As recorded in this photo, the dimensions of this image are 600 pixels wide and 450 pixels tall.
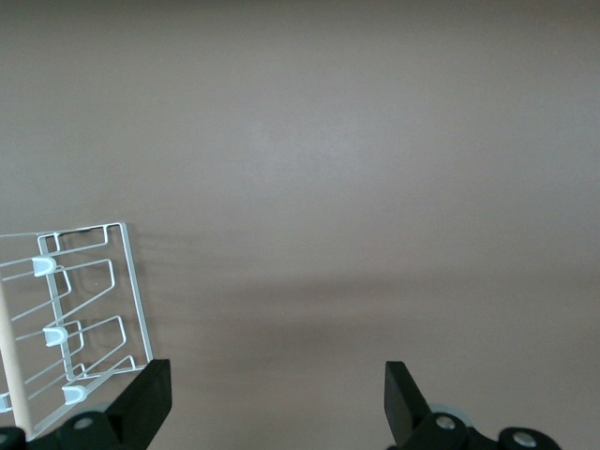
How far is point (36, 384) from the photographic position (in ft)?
1.879

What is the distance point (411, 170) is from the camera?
0.541 metres

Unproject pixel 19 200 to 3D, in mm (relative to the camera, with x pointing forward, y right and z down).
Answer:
(556, -438, -45)

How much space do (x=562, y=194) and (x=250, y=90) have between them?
491mm

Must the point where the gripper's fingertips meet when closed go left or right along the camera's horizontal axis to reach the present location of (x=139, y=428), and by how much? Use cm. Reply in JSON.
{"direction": "left", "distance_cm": 4.5}

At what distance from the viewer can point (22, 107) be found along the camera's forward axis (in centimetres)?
54.6

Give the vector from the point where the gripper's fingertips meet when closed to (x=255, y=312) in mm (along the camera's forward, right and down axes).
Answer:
(396, -63, 67)

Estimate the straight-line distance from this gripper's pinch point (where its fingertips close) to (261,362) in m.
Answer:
0.430

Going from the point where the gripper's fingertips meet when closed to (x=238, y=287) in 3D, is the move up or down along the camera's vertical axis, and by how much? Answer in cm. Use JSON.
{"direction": "down", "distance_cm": 2.7}

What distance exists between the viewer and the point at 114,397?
574 mm

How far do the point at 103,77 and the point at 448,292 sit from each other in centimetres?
61.4

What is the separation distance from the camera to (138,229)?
0.555m

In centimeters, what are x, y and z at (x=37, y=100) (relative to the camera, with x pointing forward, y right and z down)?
(54.5, -40.1, -19.4)

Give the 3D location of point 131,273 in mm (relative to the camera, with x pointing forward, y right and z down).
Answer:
(556, -263, 68)

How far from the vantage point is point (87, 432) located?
9.9 centimetres

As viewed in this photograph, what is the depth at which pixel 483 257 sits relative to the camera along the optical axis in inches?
21.56

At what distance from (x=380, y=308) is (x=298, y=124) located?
30.5 cm

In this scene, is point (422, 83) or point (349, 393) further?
point (349, 393)

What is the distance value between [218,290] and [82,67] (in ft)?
1.288

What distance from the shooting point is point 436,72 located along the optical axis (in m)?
0.530

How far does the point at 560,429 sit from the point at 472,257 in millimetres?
307

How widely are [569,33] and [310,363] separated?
618 mm

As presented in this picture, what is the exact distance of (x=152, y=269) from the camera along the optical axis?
22.01 inches
